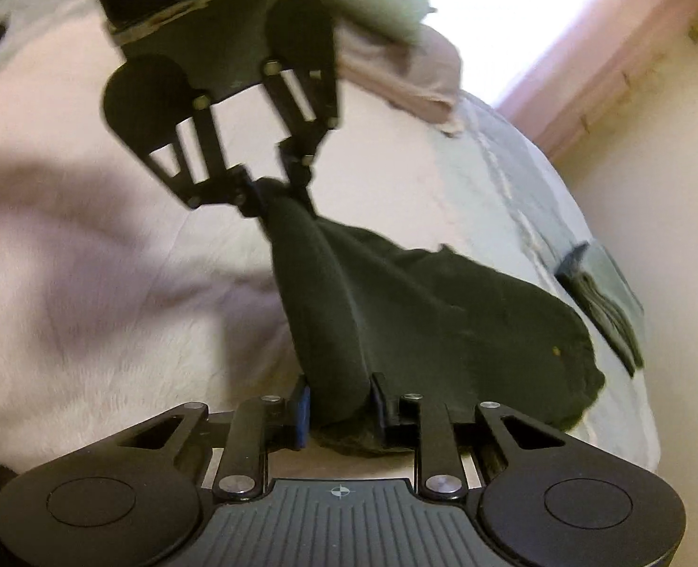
distance from the spot at 122,317 to the spot at 406,71?
Answer: Around 80.9 centimetres
Are the camera and the spot at 406,71 less than 140 centimetres apart? Return a boolean.
Answer: True
Does the spot at 420,33 fall at a range of less than 200 centimetres from the camera? Return a boolean.
Answer: True
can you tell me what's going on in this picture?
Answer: two robot-style grippers are holding a piece of clothing over a pale fabric-covered surface, with other soft cloth items around it.
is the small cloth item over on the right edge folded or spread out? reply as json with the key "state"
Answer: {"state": "folded"}
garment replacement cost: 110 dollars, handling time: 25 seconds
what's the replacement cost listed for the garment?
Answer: 110 dollars
Looking at this photo, what's the depth of the spot at 143,387?
Answer: Around 16.7 centimetres
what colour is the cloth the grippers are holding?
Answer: very dark green, almost black
